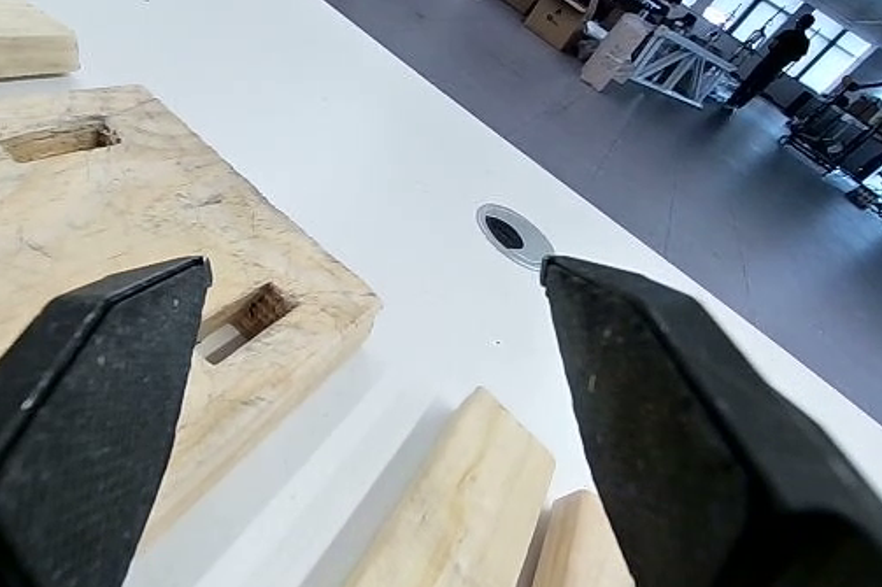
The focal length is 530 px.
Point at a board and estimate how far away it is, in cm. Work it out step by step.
Location: (441, 566)
Edge pixels: (400, 504), (518, 579)
Span in the image = sqrt((518 - 400)**2 + (579 - 504)**2) = 140 px
Real span ~ 3.7 cm
Depth = focal length * real span / span in the image = 530 * 3.7 / 140 = 14.0 cm
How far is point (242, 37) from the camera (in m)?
0.36
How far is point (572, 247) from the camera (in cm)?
35.7
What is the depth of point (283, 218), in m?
0.20
